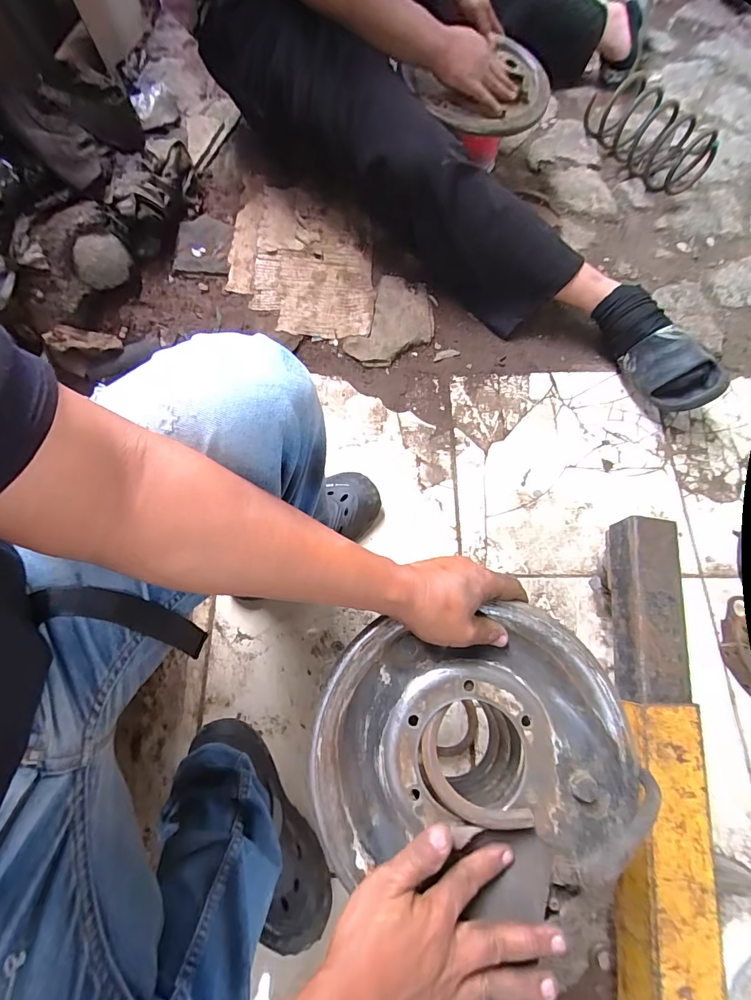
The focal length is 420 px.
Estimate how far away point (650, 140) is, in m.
0.90
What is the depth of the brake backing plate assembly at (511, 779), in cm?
35.1
